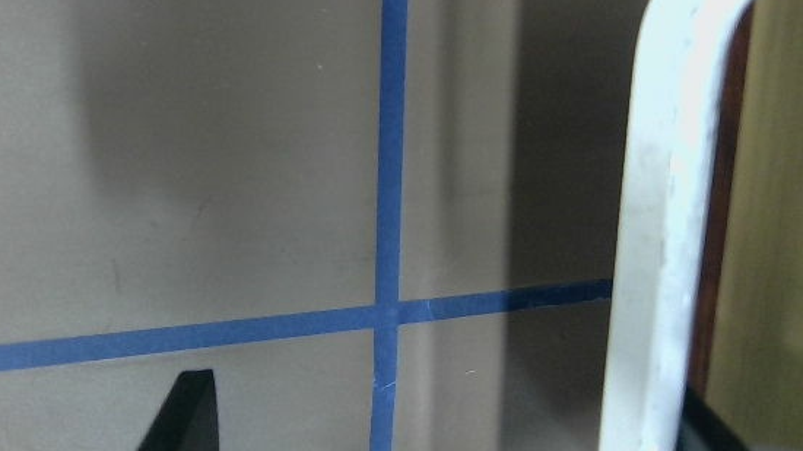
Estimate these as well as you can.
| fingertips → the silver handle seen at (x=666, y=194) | 7.1 centimeters |
